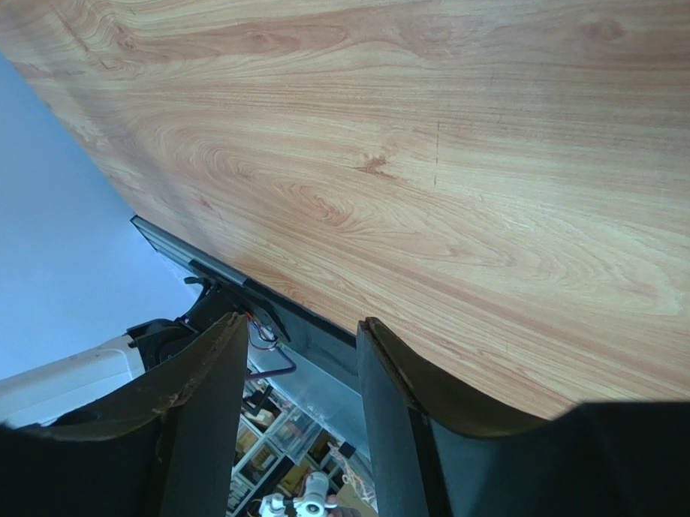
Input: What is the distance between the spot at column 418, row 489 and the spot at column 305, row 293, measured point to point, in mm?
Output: 370 millimeters
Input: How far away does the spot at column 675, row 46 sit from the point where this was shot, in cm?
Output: 11.0 centimeters
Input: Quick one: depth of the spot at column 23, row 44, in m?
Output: 0.467 meters
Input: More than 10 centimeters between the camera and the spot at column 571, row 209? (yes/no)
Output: yes
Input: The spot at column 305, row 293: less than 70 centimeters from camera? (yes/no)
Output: yes
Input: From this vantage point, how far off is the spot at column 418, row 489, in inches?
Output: 2.8 inches
